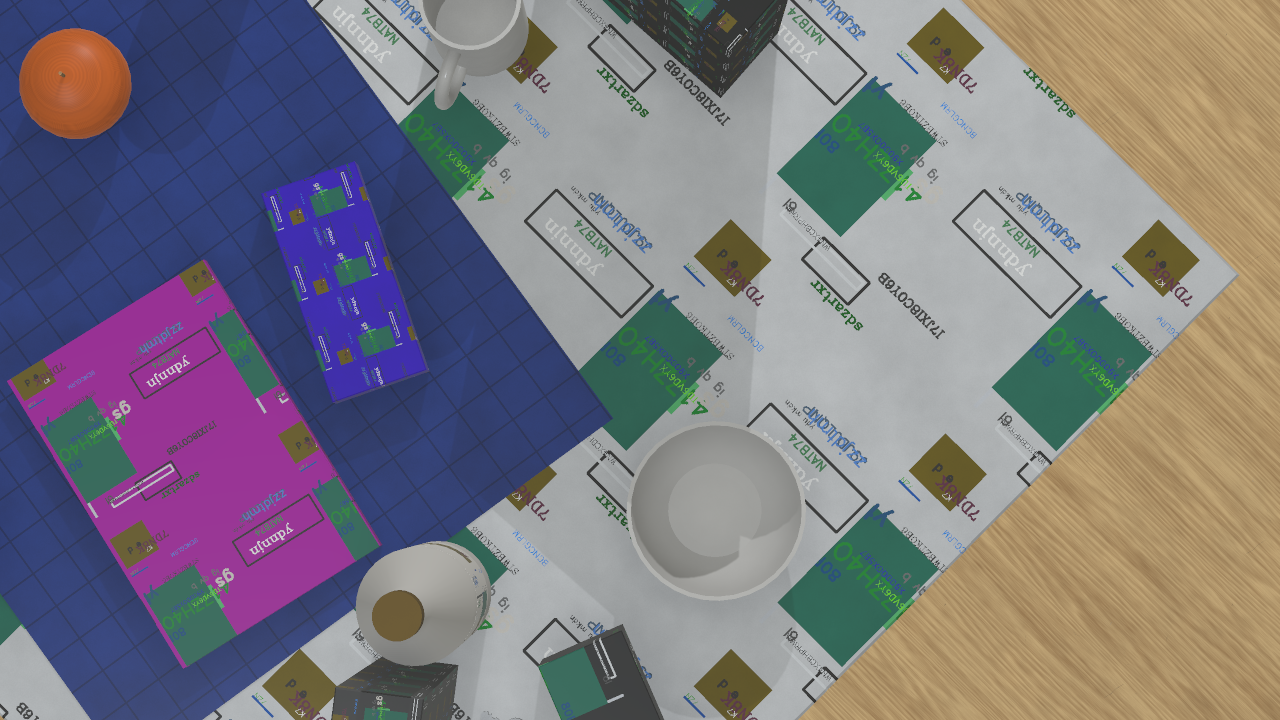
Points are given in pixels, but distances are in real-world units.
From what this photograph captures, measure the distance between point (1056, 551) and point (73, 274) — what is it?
3.886ft

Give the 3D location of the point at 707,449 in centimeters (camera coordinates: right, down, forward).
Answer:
(4.8, 6.4, 178.0)

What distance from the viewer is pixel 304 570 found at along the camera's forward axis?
1.78m

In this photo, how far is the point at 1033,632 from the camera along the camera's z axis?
8.482ft

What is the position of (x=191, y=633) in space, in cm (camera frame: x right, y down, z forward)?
(-32.0, 19.5, 177.5)

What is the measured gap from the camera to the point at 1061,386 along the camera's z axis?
5.891ft

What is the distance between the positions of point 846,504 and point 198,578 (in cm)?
46.7

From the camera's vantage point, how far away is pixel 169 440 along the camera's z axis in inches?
70.13

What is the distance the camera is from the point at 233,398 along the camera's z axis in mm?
1783

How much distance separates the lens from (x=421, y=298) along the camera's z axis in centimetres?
179.9

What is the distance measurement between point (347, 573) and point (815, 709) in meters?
0.91

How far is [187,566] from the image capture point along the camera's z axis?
5.830 ft

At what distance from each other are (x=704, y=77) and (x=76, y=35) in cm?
44.4

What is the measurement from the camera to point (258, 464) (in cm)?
178.0
